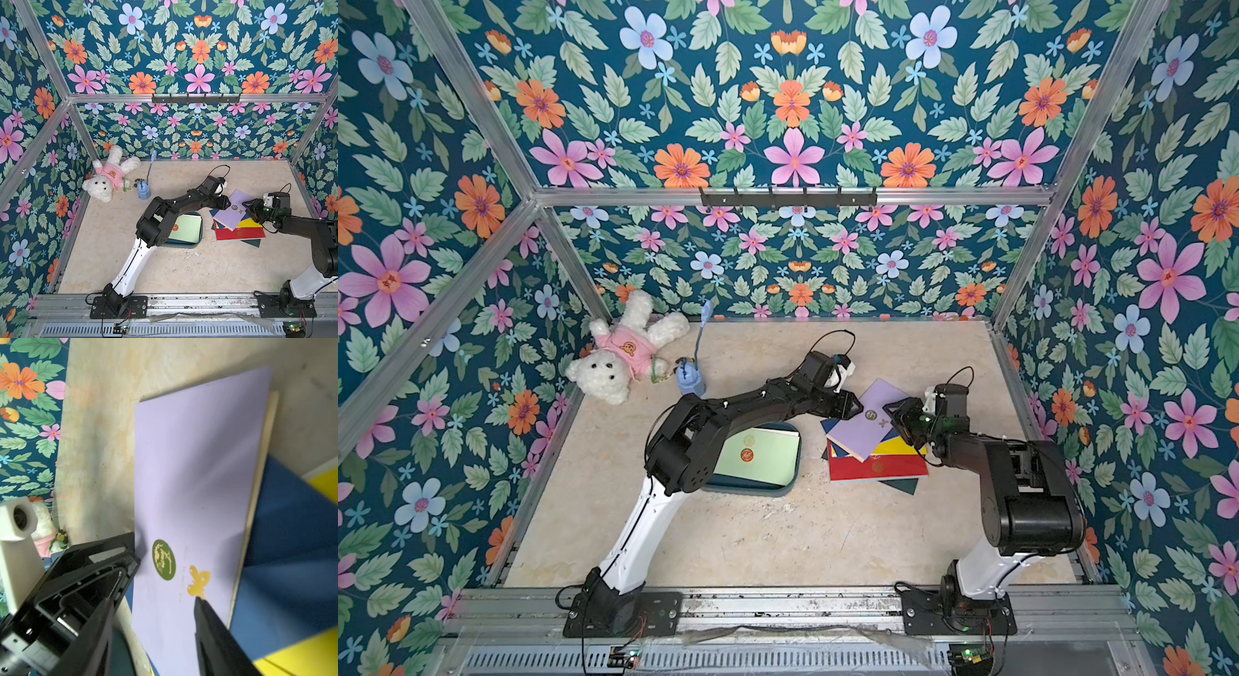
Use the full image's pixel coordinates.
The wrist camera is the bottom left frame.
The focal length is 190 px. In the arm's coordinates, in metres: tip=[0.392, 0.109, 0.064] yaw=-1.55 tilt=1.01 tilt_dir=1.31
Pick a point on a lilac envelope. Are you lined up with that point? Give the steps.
Lilac envelope: at (196, 469)
Going straight down, the gripper lands at: (214, 577)
Error right in the image ≈ -0.017 m
Error up in the image ≈ 0.063 m
Image right, in the arm's axes = (cos(yaw), sin(yaw)) = (cos(-1.55), sin(-1.55)) = (0.021, -1.000)
Image up, in the arm's axes = (-sin(yaw), cos(yaw)) = (1.000, 0.021)
Move = error right × image right + error up × image up = -0.017 × (0.021, -1.000) + 0.063 × (1.000, 0.021) = (0.063, 0.018) m
Goal = tip + move = (0.392, 0.109) + (0.063, 0.018) = (0.455, 0.127) m
Length of the move = √(0.063² + 0.018²) = 0.066 m
Lined up (within 0.02 m)? 0.066 ≥ 0.02, so no
